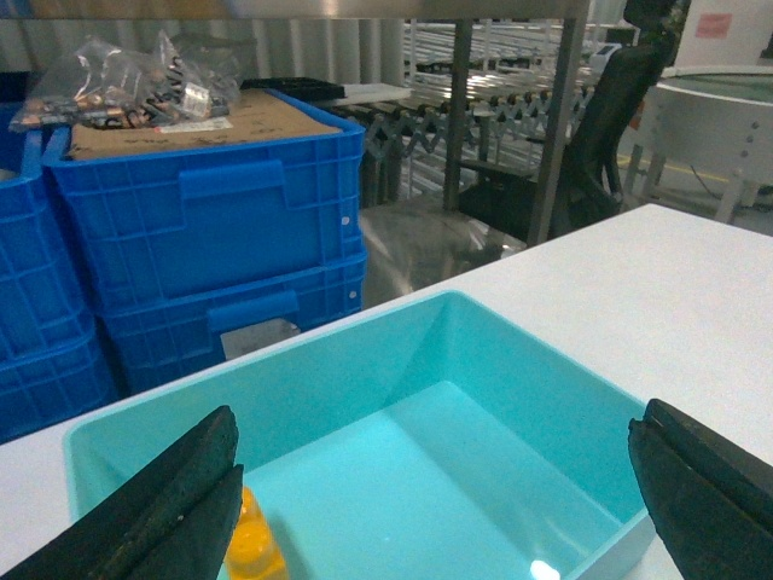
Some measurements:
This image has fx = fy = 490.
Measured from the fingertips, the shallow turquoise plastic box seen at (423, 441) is 33.2 cm away.
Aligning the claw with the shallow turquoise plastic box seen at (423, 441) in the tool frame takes 1.5 cm to the right and 24.6 cm down.
